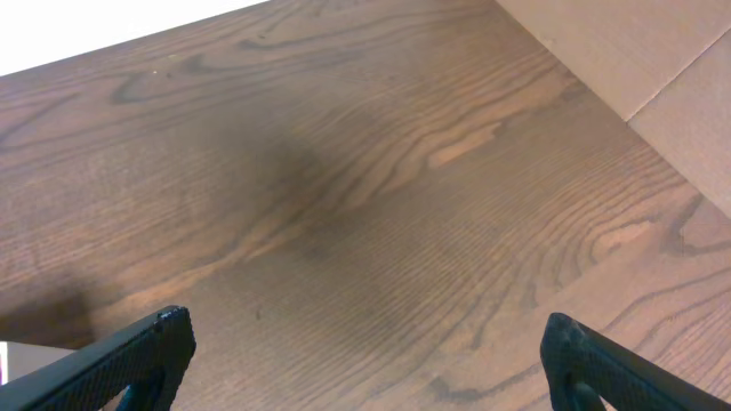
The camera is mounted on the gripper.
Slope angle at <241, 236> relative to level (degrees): 0 degrees
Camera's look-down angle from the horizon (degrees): 63 degrees
